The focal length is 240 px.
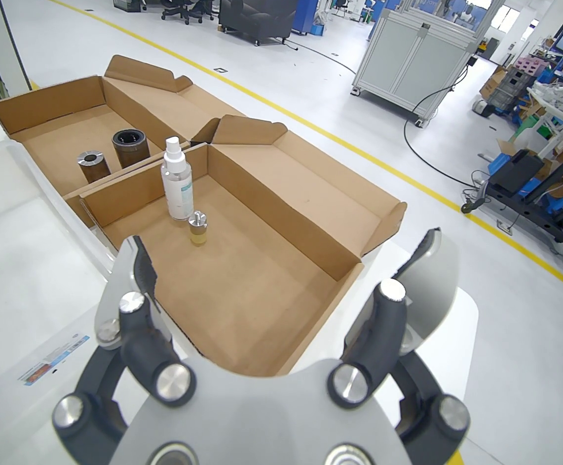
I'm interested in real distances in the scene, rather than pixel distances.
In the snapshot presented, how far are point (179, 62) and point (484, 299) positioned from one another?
10.112ft

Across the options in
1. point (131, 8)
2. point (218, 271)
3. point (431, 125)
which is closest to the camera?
point (218, 271)

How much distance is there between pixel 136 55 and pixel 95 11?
183.2 centimetres

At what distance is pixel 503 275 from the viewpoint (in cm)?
137.5

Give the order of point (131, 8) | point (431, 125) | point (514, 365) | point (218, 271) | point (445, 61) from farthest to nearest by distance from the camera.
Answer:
point (131, 8), point (431, 125), point (445, 61), point (514, 365), point (218, 271)

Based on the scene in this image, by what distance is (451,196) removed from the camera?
1.76 meters

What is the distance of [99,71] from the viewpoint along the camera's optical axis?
1.77 metres

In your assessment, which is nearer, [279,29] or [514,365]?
[514,365]

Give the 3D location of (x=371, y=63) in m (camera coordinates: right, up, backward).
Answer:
(0.986, 1.844, -2.436)

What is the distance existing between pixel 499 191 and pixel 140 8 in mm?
5045

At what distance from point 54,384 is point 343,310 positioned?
0.36 metres

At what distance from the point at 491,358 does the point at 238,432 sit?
4.748 ft

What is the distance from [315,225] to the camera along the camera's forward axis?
35.0 centimetres

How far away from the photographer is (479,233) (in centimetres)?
156.7

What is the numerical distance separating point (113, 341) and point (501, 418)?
138.9cm

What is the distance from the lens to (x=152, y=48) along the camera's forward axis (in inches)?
89.50

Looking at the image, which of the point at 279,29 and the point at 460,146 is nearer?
the point at 460,146

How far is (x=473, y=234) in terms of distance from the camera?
1547 mm

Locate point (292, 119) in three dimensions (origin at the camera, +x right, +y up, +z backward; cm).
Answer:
(8.4, 95.5, -194.0)

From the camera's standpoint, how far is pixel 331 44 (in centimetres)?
419.5

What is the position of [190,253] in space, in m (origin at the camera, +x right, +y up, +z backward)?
(-0.138, -0.031, -0.350)

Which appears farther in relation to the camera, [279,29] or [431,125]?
[279,29]

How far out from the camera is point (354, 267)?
32.9cm
